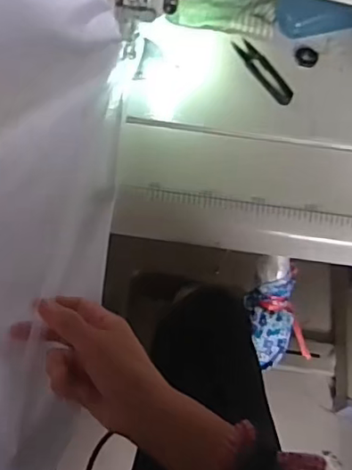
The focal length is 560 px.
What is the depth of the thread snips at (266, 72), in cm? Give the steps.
Endpoints: (233, 41), (288, 106)
Physical size: about 9.1 cm
Apparent size = sqrt((288 - 233)^2 + (106 - 41)^2) = 85 px
Depth = focal length * physical size / apparent size = 560 * 9.1 / 85 = 60.0 cm
